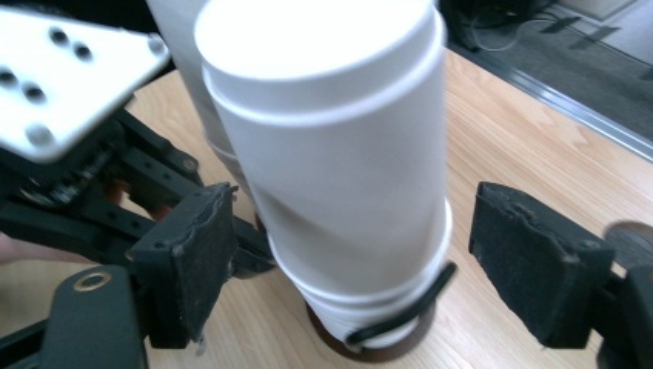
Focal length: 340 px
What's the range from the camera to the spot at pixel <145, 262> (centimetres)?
I'd say 6.3cm.
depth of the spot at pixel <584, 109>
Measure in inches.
Roughly 43.5in.
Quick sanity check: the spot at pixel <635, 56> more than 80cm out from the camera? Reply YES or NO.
YES
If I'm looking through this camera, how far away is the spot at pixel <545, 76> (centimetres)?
Maybe 121.6cm.
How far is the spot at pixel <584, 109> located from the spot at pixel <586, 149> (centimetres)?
About 100.4cm apart.
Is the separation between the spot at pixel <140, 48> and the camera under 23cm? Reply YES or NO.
YES
